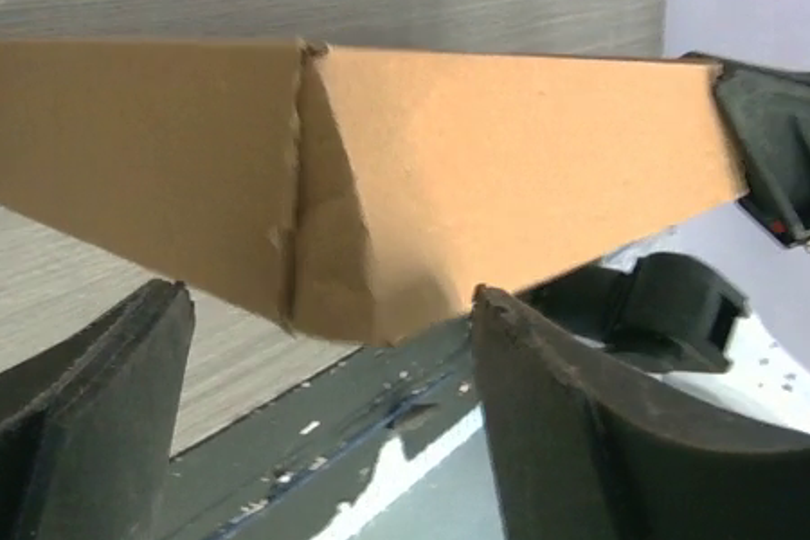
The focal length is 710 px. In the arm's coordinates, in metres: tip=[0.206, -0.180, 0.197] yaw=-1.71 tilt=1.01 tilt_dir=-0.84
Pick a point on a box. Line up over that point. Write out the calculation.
Box: at (339, 189)
Going straight down, the gripper lands at: (298, 285)
Error right in the picture ≈ 0.003 m
Error up in the picture ≈ 0.023 m
Picture right, in the arm's axes = (cos(yaw), sin(yaw)) = (cos(-1.71), sin(-1.71)) = (-0.139, -0.990)
Picture up, in the arm's axes = (-sin(yaw), cos(yaw)) = (0.990, -0.139)
Move = error right × picture right + error up × picture up = 0.003 × (-0.139, -0.990) + 0.023 × (0.990, -0.139) = (0.022, -0.006) m
New position = tip + move = (0.206, -0.180) + (0.022, -0.006) = (0.228, -0.186) m
Length of the move = √(0.022² + (-0.006)²) = 0.023 m
Lined up to begin with (within 0.02 m)? 0.023 ≥ 0.02, so no
